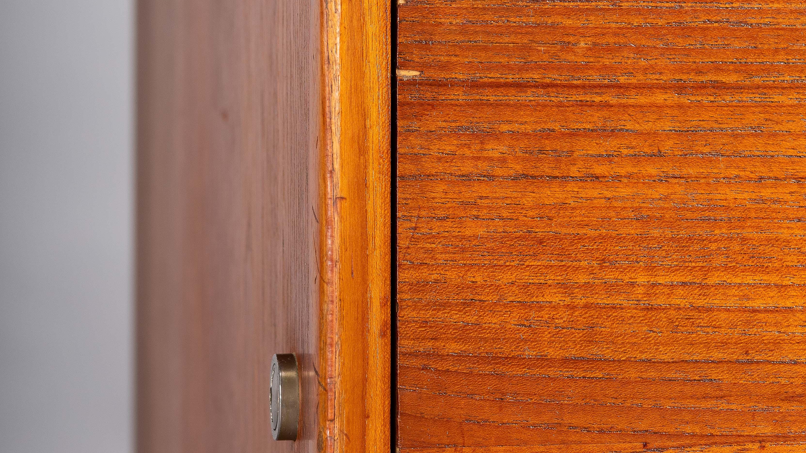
[request] Camera-to-round metal lock range (centimetres)?
[reply] 41.6 cm.
[request] How long do you think the round metal lock is (centimetres)?
[reply] 1.9 cm.
